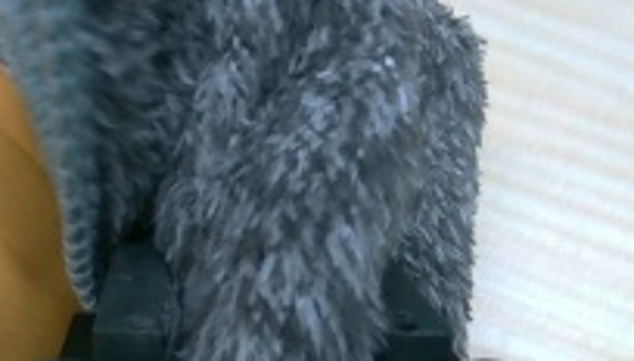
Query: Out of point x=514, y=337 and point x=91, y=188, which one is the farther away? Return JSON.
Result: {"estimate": "point x=514, y=337"}
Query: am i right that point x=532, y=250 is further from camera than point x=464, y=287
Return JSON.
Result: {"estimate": true}
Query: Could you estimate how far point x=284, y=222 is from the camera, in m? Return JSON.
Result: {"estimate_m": 0.079}
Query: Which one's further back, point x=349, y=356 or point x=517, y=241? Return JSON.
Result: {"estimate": "point x=517, y=241"}
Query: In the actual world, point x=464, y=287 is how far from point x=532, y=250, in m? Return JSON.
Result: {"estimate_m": 0.076}
